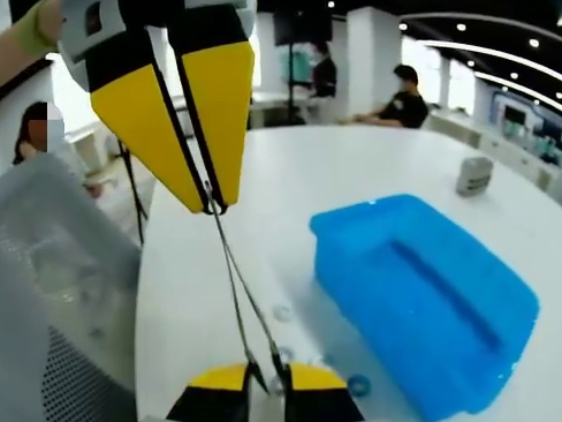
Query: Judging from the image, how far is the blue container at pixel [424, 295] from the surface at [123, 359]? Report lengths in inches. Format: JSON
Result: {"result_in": 10.2}
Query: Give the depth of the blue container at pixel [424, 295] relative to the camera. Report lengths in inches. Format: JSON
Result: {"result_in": 6.7}
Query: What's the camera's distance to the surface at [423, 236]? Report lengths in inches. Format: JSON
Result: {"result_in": 7.9}
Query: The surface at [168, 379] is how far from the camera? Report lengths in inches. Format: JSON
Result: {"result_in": 4.5}
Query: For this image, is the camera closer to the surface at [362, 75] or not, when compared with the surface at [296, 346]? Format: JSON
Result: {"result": false}
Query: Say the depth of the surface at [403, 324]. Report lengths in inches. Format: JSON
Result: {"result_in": 4.1}
